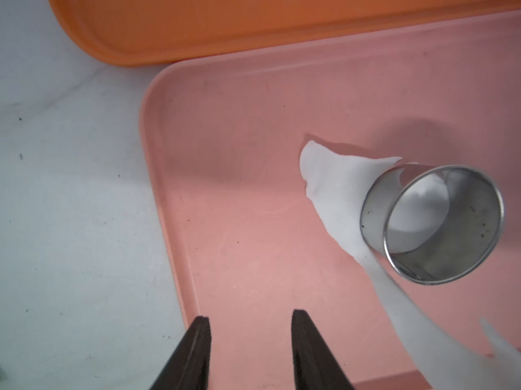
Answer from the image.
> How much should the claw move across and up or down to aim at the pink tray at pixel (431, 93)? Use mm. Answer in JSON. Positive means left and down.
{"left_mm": -131, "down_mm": -79}
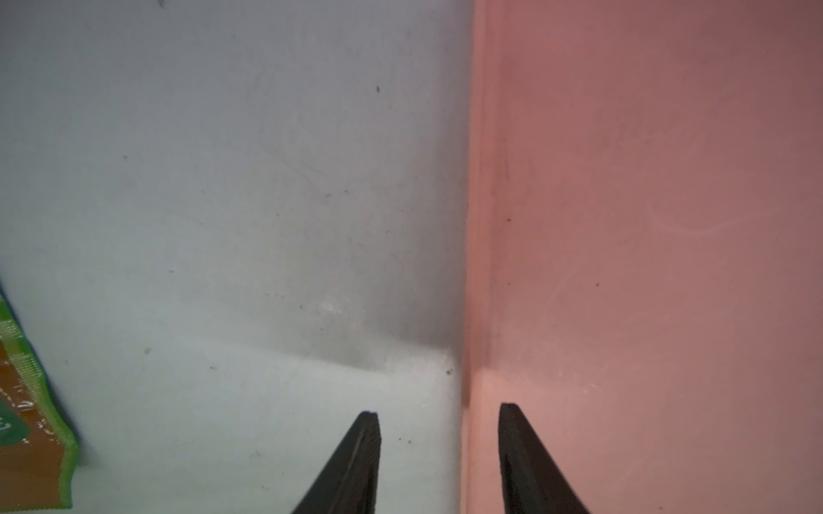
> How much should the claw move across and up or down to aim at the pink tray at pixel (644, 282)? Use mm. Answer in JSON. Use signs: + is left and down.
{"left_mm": -79, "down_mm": -35}
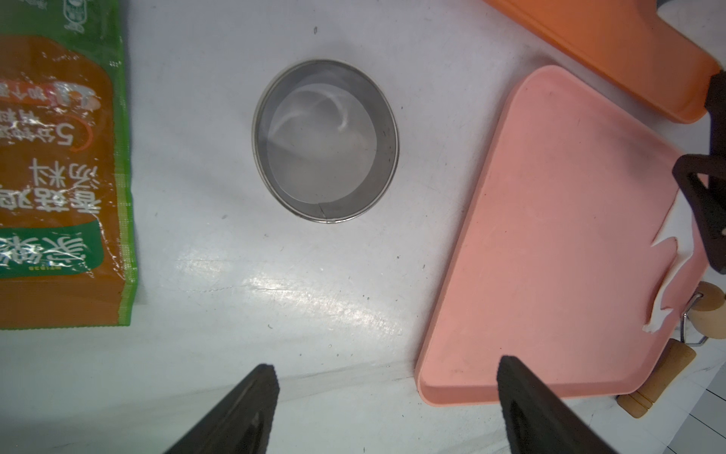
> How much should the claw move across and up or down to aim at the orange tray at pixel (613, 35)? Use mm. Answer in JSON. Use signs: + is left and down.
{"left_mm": -191, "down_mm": -123}
